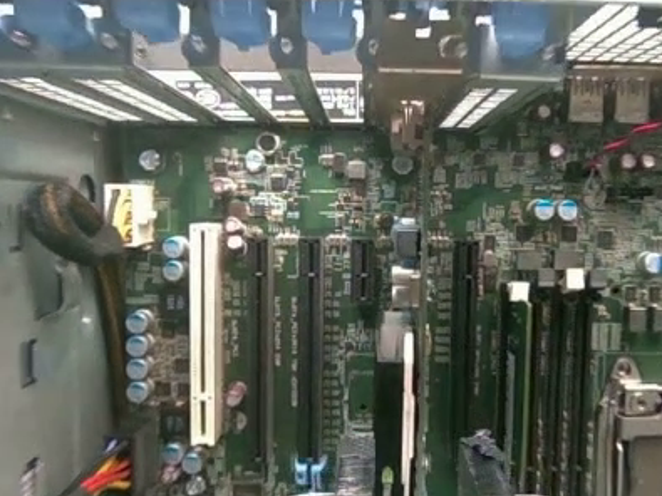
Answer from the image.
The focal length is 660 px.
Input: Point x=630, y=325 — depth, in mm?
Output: About 256mm from the camera.
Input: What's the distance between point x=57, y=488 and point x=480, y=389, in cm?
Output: Around 15.9cm, point to point.
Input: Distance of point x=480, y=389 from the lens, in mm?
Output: 263mm or so.
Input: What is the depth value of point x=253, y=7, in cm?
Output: Around 14.2cm.
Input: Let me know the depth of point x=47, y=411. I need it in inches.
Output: 8.9in from the camera.
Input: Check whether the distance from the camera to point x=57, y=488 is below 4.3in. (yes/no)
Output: no
